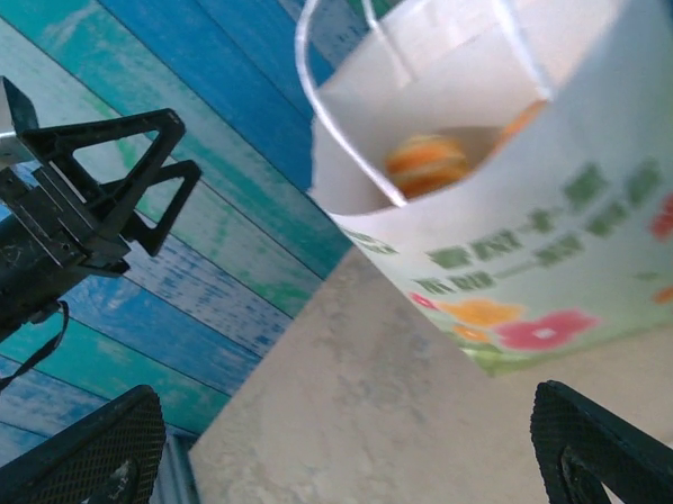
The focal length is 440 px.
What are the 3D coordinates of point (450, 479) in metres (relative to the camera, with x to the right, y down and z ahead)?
(0.096, 0.191, 0.364)

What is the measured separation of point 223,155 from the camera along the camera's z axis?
23.51 inches

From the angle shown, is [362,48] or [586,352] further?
[586,352]

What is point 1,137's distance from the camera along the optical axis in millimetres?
256

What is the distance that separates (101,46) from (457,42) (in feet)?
1.331

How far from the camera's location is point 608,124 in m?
0.177

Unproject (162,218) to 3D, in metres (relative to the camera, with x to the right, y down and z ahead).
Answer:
(-0.134, -0.026, 0.341)

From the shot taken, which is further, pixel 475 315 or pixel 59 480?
pixel 475 315

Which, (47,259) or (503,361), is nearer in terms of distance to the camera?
(47,259)

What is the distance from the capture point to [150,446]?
0.090 m

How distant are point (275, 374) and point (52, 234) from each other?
41.6 centimetres

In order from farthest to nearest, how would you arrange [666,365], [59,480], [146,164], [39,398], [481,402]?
[39,398] > [481,402] > [666,365] > [146,164] > [59,480]

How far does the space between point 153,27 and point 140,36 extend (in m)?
0.019

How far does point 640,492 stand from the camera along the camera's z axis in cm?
6.1

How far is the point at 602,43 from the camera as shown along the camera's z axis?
0.528 feet

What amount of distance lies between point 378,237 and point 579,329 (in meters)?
0.170

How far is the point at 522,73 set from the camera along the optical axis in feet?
1.065

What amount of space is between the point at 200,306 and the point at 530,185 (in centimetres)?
54.8

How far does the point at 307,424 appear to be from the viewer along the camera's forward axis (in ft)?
1.675

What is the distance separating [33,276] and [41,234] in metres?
0.034

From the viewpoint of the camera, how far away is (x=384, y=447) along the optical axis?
42.5 centimetres

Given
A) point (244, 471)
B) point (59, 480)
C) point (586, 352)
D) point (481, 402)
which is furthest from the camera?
point (244, 471)

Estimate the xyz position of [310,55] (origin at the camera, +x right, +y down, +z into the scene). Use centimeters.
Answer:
(-3.7, -27.3, 61.4)
